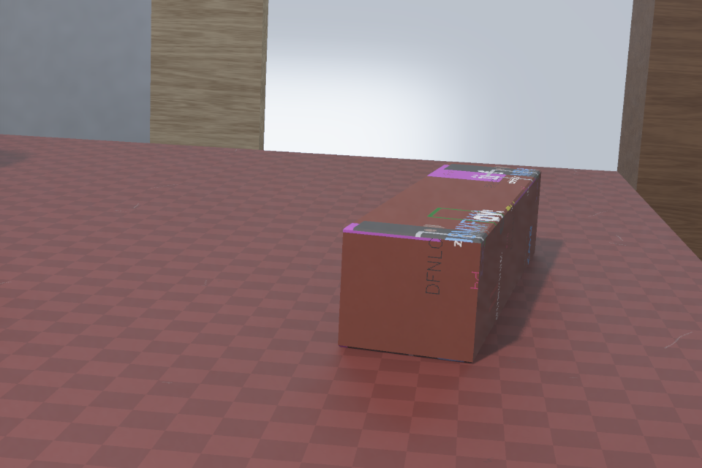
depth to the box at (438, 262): 36 cm
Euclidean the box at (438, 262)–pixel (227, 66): 286 cm
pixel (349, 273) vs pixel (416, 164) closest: pixel (349, 273)
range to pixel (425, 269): 36 cm
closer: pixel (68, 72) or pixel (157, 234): pixel (157, 234)
